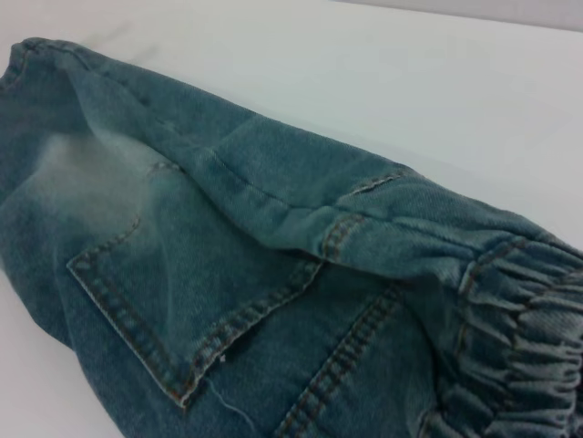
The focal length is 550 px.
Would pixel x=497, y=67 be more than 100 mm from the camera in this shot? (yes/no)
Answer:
yes
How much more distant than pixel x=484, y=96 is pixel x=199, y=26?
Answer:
It's 141 mm deeper.
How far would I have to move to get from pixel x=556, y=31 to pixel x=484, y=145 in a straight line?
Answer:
Just about 99 mm.
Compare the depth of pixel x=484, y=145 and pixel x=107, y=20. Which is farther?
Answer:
It's pixel x=107, y=20.
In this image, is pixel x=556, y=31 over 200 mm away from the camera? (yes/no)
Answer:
yes
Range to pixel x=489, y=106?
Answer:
It's roughly 316 mm from the lens.
